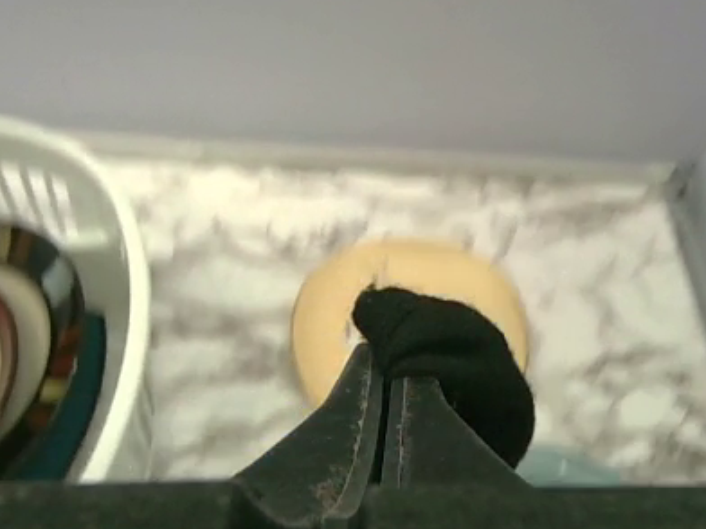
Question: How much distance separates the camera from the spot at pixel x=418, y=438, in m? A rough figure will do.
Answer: ~0.09 meters.

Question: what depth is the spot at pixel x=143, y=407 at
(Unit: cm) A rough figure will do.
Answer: ~50 centimeters.

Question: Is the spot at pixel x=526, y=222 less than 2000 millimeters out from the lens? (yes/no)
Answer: Yes.

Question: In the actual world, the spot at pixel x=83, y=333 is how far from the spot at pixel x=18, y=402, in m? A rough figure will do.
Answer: ~0.06 meters.

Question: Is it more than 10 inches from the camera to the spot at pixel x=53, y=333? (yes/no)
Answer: Yes.

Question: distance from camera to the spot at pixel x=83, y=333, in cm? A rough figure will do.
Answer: ~48 centimeters.

